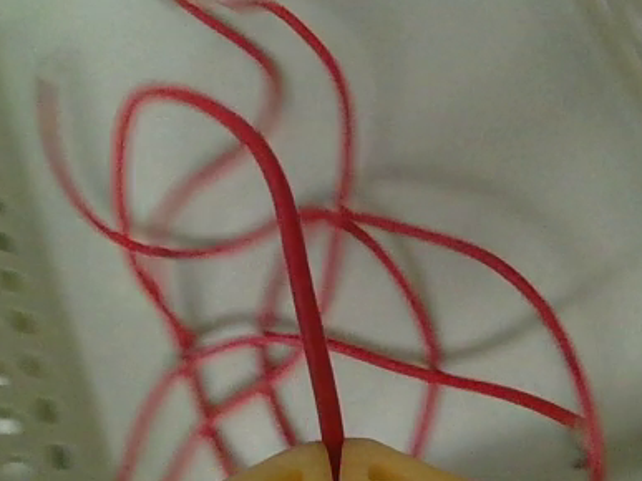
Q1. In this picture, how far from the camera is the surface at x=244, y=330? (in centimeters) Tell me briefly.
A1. The surface at x=244, y=330 appears at a camera distance of 20.4 centimeters.

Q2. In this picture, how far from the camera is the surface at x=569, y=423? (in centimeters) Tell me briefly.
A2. The surface at x=569, y=423 appears at a camera distance of 16.4 centimeters.

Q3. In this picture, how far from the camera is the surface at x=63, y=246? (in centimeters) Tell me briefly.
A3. The surface at x=63, y=246 appears at a camera distance of 23.3 centimeters.

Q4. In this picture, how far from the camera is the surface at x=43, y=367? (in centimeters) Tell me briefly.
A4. The surface at x=43, y=367 appears at a camera distance of 21.8 centimeters.

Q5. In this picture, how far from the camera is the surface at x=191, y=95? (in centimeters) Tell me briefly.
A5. The surface at x=191, y=95 appears at a camera distance of 21.5 centimeters.

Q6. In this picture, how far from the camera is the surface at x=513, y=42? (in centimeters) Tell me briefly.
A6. The surface at x=513, y=42 appears at a camera distance of 17.8 centimeters.

